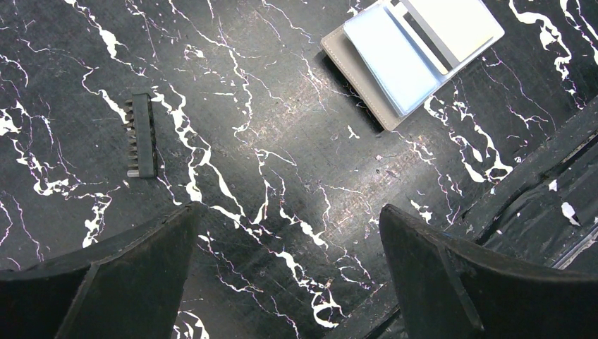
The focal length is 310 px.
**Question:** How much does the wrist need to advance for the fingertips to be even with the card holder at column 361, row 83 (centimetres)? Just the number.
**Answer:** 15.7

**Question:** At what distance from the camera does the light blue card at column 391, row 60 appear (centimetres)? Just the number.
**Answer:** 28.2

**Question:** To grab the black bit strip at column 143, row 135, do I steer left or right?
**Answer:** left

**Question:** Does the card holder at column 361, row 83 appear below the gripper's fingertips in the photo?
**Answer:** no

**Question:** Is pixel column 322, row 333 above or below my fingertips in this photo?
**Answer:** below

